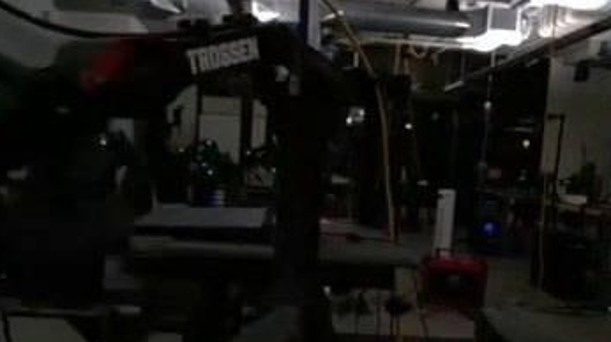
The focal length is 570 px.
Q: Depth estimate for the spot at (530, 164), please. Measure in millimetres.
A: 5026 mm
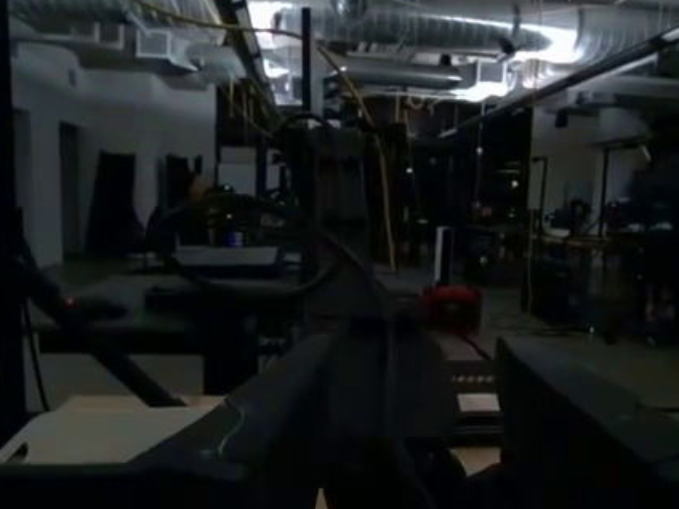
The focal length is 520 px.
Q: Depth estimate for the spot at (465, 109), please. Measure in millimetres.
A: 5143 mm
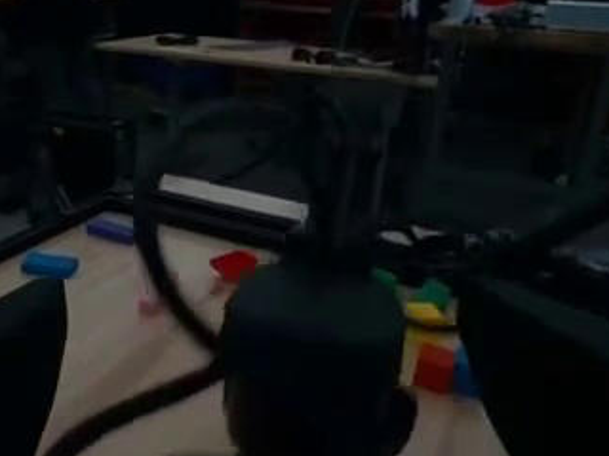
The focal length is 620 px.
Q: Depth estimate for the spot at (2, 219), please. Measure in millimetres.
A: 2821 mm
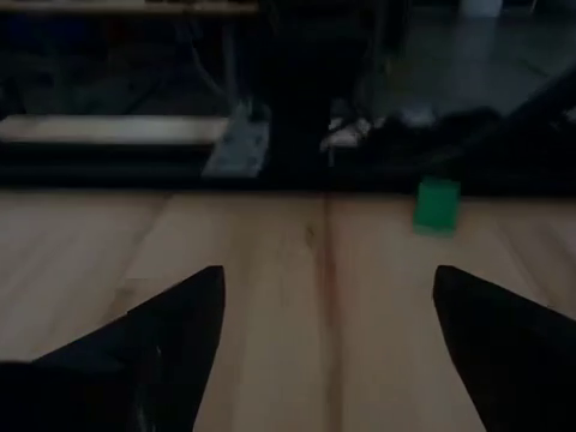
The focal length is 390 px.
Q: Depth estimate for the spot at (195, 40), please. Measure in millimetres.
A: 2762 mm
